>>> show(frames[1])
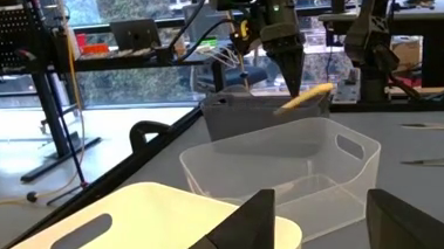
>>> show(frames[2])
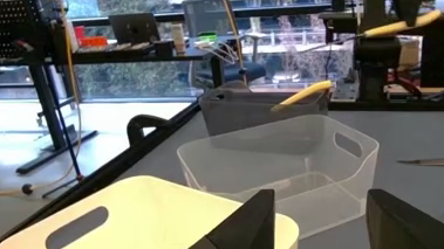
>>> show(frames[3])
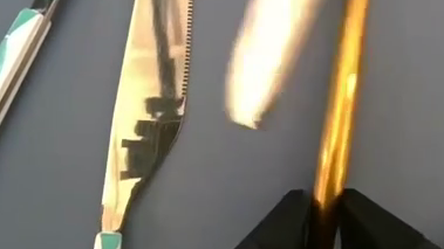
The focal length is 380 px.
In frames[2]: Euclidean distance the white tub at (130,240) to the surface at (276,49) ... 3.135 m
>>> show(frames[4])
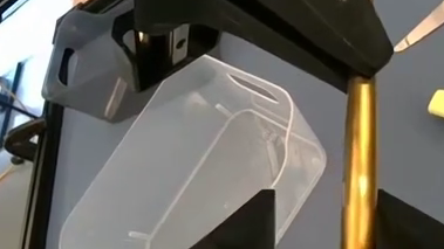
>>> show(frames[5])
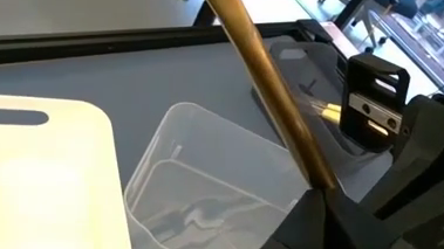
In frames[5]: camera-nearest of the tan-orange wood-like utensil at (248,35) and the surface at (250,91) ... The tan-orange wood-like utensil at (248,35)
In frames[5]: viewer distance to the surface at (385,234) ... 0.071 m
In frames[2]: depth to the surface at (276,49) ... 3.365 m
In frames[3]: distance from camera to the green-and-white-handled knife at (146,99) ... 0.105 m
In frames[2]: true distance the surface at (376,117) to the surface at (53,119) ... 2.633 m
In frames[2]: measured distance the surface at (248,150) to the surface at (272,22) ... 3.006 m
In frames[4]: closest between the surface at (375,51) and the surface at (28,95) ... The surface at (375,51)
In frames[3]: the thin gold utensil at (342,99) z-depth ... 0.096 m
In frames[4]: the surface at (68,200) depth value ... 0.486 m
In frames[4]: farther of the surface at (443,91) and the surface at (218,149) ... The surface at (218,149)
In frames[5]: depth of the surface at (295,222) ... 0.080 m
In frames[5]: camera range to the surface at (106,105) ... 0.440 m
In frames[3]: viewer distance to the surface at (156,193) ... 0.104 m
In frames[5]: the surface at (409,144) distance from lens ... 0.163 m
